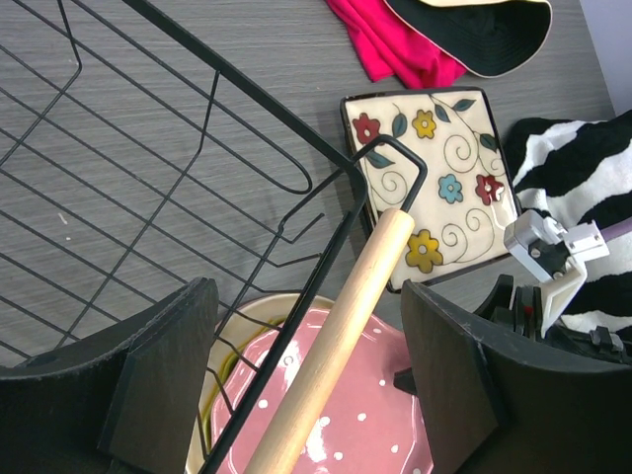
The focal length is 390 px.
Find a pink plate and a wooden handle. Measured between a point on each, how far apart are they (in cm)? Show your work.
Pink plate: at (369, 430), depth ~ 33.4 cm
Wooden handle: at (277, 453), depth ~ 16.6 cm
Gap in the image plane ~ 9.6 cm
Depth gap = 33.4 - 16.6 = 16.8 cm
Straight-line distance = sqrt(gap in the image plane**2 + depth gap**2) = sqrt(9.6**2 + 16.8**2) = 19.3 cm
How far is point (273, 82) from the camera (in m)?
0.424
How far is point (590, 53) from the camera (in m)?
0.681
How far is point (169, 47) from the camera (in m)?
0.384
